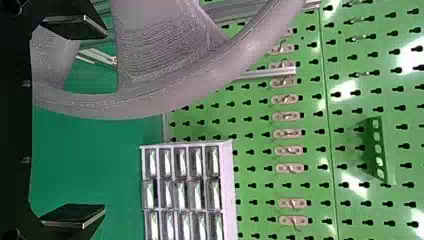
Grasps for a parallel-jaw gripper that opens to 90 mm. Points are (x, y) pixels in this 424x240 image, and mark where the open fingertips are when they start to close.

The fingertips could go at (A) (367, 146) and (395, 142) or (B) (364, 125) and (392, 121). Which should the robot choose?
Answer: A

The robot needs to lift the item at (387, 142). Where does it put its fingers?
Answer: [[367, 150], [394, 146]]

